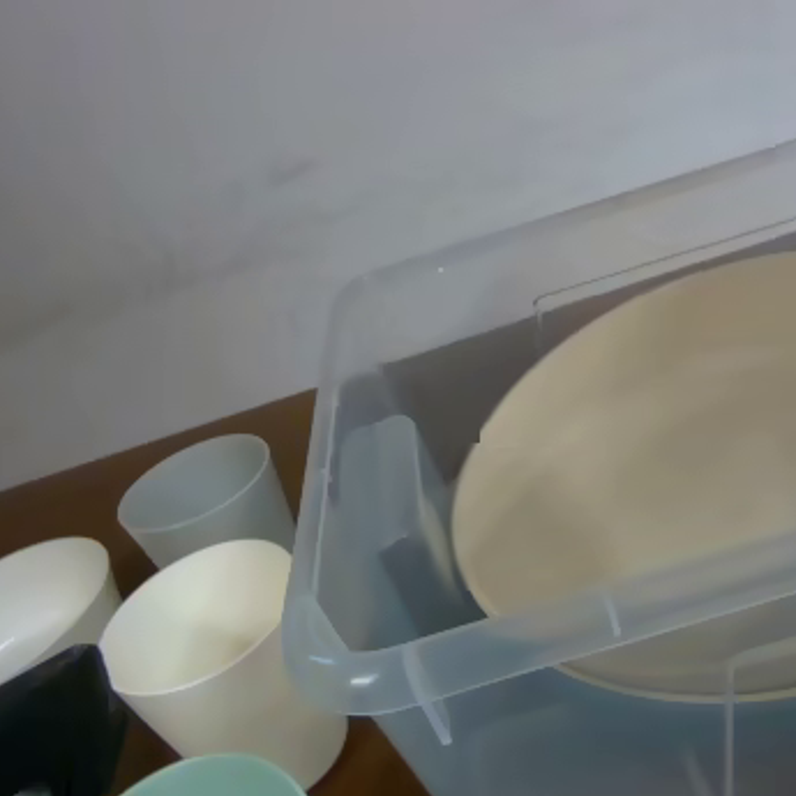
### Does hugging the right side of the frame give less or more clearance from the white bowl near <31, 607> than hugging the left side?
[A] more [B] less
A

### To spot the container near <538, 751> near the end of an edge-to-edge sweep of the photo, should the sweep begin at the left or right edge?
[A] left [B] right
A

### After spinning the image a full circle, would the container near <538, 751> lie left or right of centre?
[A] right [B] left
A

